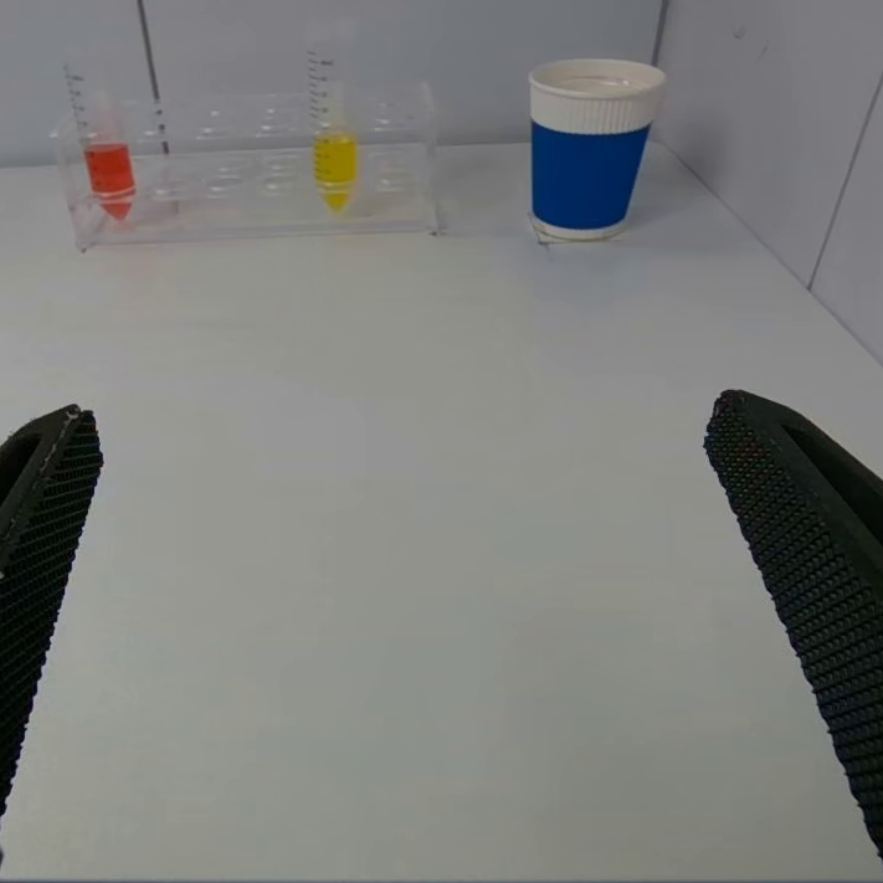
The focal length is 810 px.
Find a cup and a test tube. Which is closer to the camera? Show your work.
Cup: at (591, 95), depth ≈ 44.0 cm
Test tube: at (338, 172), depth ≈ 50.7 cm
Depths: 44.0 < 50.7
Closer: cup
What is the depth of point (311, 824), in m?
0.219
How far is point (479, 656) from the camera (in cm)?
26.1
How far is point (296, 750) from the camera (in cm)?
23.7
